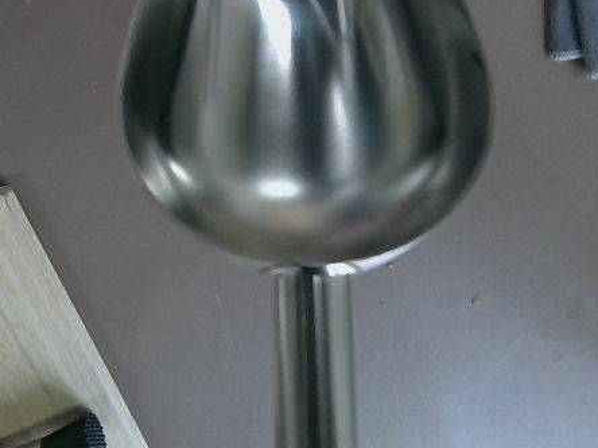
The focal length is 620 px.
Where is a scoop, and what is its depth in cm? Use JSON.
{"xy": [305, 97], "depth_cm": 12.6}
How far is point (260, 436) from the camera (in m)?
0.483
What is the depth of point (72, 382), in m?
0.425
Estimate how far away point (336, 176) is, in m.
0.122
